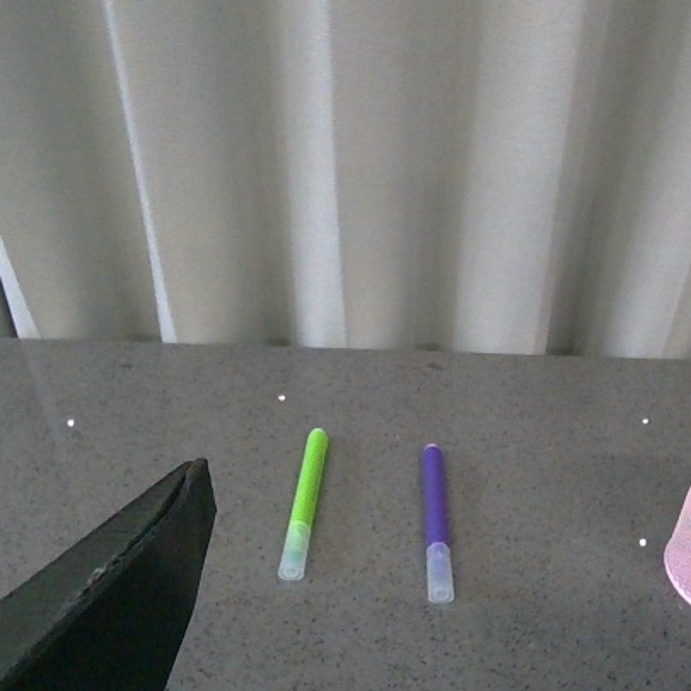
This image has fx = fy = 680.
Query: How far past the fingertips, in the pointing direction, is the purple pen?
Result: approximately 253 millimeters
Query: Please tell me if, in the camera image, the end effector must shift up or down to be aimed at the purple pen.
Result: down
